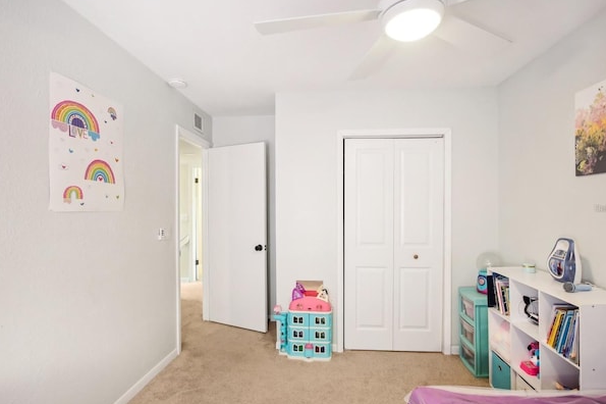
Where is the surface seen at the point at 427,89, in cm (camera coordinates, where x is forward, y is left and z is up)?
(264, -114, 103)

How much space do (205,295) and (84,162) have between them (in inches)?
86.9

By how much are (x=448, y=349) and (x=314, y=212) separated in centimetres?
175

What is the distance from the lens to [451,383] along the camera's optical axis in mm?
2158

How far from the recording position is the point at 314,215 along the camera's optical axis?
107 inches

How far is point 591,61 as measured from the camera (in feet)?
5.52

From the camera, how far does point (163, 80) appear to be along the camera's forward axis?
2.46 metres

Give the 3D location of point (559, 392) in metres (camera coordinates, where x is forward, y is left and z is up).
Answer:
(1.24, -1.14, -0.85)

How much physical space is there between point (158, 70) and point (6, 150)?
1.31m

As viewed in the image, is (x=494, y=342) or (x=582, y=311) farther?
(x=494, y=342)

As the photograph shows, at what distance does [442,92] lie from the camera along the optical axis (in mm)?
2636

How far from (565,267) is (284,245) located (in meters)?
2.02

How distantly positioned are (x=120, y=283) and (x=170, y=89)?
169 cm

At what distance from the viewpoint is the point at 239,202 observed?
10.6 ft

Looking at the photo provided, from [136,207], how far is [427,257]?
2.49 m

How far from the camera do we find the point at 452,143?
261cm

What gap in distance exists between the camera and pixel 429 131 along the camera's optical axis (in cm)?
263

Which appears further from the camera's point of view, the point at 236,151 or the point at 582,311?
the point at 236,151

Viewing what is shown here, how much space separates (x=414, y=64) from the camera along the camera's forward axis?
2205mm

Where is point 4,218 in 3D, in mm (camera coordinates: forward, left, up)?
(1270, 1311, -75)

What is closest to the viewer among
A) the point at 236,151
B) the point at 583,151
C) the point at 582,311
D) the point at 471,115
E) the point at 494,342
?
the point at 582,311

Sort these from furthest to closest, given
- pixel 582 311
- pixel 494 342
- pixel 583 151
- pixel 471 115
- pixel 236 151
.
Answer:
pixel 236 151 > pixel 471 115 > pixel 494 342 > pixel 583 151 > pixel 582 311

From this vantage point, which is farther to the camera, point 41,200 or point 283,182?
point 283,182
